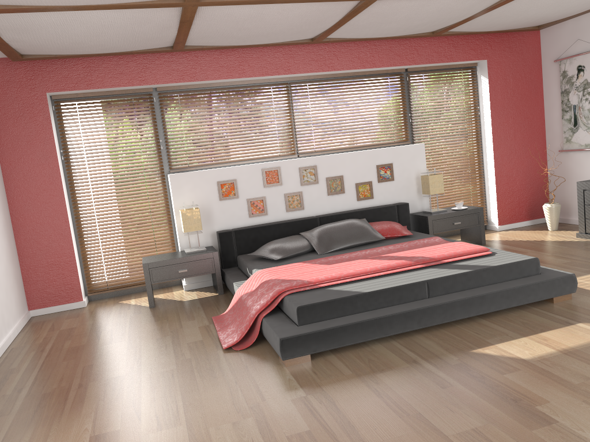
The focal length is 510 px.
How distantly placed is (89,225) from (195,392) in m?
2.96

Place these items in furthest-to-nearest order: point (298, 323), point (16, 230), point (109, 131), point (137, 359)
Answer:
1. point (109, 131)
2. point (16, 230)
3. point (137, 359)
4. point (298, 323)

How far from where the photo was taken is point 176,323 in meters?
4.19

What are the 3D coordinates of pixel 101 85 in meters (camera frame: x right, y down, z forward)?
(-1.88, -1.32, 4.96)

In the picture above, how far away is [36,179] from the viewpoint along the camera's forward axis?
192 inches

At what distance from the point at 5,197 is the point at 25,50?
137 cm

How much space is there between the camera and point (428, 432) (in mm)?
2199

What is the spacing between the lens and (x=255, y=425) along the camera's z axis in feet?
7.97

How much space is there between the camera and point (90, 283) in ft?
17.3

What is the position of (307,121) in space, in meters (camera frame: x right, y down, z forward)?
(0.14, -1.13, 5.76)

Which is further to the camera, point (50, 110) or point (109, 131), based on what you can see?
point (109, 131)

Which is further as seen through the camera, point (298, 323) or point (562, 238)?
point (562, 238)

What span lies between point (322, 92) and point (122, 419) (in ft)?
13.8

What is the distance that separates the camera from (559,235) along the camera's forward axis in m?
5.76

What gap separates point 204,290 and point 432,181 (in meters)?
2.73

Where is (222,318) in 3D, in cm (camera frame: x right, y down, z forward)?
(-58, 78, 409)

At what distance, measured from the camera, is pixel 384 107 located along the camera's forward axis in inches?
239

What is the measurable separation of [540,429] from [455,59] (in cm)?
487

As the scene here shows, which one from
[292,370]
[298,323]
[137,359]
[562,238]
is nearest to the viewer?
[292,370]

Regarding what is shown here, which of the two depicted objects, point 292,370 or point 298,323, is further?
point 298,323

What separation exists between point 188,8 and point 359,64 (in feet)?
8.37

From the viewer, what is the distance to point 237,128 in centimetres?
554

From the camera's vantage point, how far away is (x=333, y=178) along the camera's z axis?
18.4 feet
